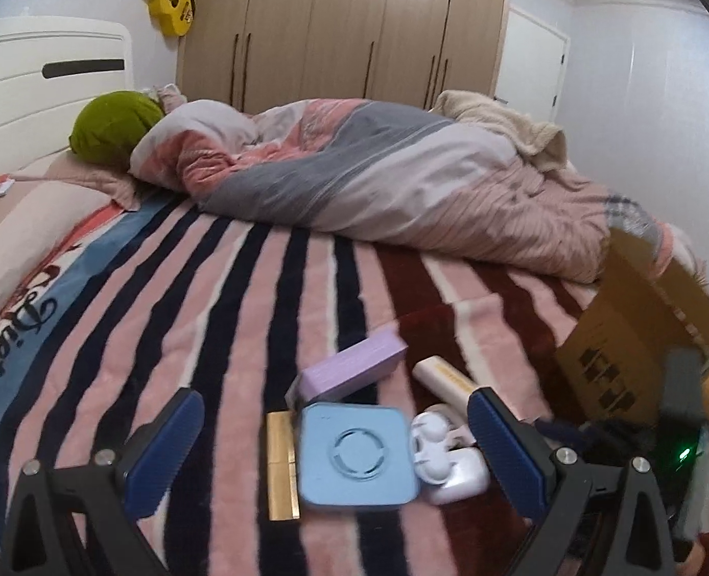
[request] Is the striped blanket at 158,320 at a shallower depth than the green cushion at 113,125? Yes or no?
[reply] yes
[request] Along the viewing direction, how far away is pixel 286,475 (meters)? No need to be exact.
[reply] 0.18
[request] What's the camera depth reading for the purple box at 352,366 (meters)? No need to be exact.
[reply] 0.24
[request] Which one is farther, camera-wise: the gold bar at 281,466 or pixel 207,68?
[reply] pixel 207,68
